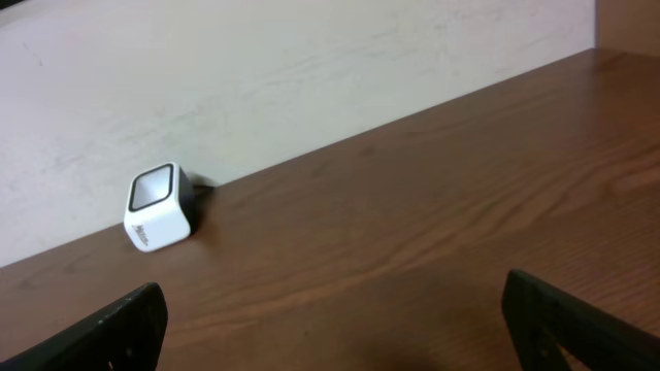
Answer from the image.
From the lens, the scanner at pixel (160, 207) is about 47.9 centimetres away.
The range from the camera to the pale wall at pixel (259, 72) is 54.2 centimetres.
The estimated depth of the point at (284, 291) from the camera is 34.0 centimetres.
The image puts the point at (560, 313) at a depth of 7.3 centimetres.
The range from the camera to the point at (340, 148) is 57.9 centimetres.
